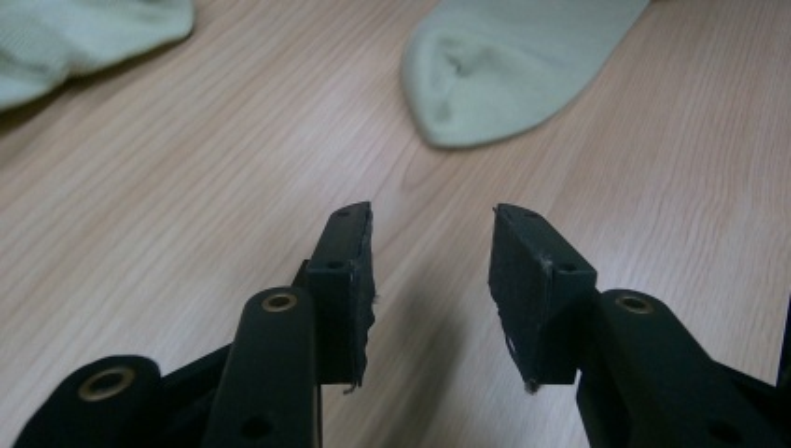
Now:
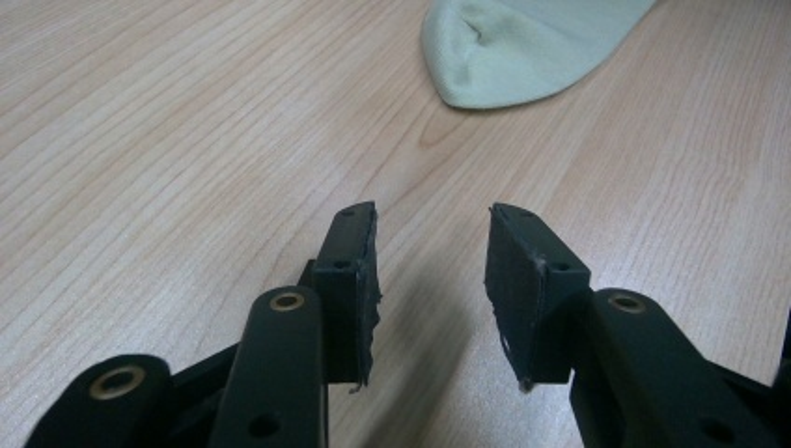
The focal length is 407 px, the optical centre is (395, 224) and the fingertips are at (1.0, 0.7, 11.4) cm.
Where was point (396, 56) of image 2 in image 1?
[375, 94]
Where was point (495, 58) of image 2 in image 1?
[476, 91]
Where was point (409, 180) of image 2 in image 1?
[394, 225]
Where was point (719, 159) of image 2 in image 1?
[707, 183]
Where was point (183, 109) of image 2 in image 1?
[165, 162]
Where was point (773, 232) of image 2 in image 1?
[764, 259]
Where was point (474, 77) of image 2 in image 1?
[455, 112]
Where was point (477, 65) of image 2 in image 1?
[458, 99]
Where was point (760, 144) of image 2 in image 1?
[748, 164]
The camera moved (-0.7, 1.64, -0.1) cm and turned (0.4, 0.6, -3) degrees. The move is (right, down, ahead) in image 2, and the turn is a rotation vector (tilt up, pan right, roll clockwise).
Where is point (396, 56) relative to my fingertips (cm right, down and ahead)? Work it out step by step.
Same point in image 1: (375, 94)
Lens distortion: small
With the camera's turn undone = (375, 94) rotated by (-0.4, -0.6, 3) degrees = (378, 96)
Parallax in y = 96 - 56 = 40 px
Pixels from centre = 96 - 224 = -128 px
Depth = (focal length * move down - pixels from centre * move ahead) / parallax = (407 * 1.64 - (-128) * (-0.1)) / 40 = (667.48 - 12.8) / 40 = 654.68 / 40 = 16.4 cm
Right of the camera = (x - centre x) * depth / focal length = (396 - 395) * 16.4 / 407 = 0.0 cm
Down from the camera = (y - centre y) * depth / focal length = (56 - 224) * 16.4 / 407 = -6.8 cm
From the fingertips = (right, down, depth) - fingertips = (0.0, -6.8, 16.4) - (1.0, 0.7, 11.4) = (-1.0, -7.5, 5.0) cm
Is that point where the fingertips would close? no
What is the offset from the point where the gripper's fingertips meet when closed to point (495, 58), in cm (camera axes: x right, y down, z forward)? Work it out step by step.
Same point in image 1: (476, 91)
Lens distortion: small
With the camera's turn undone = (476, 91) rotated by (-0.4, -0.6, 3) degrees = (478, 99)
Parallax in y = 99 - 58 = 41 px
Pixels from centre = 99 - 224 = -125 px
Depth = (focal length * move down - pixels from centre * move ahead) / parallax = (407 * 1.64 - (-125) * (-0.1)) / 41 = (667.48 - 12.5) / 41 = 654.98 / 41 = 16.0 cm
Right of the camera = (x - centre x) * depth / focal length = (495 - 395) * 16.0 / 407 = 3.9 cm
Down from the camera = (y - centre y) * depth / focal length = (58 - 224) * 16.0 / 407 = -6.5 cm
From the fingertips = (right, down, depth) - fingertips = (3.9, -6.5, 16.0) - (1.0, 0.7, 11.4) = (2.9, -7.2, 4.6) cm
Is that point where the fingertips would close? no
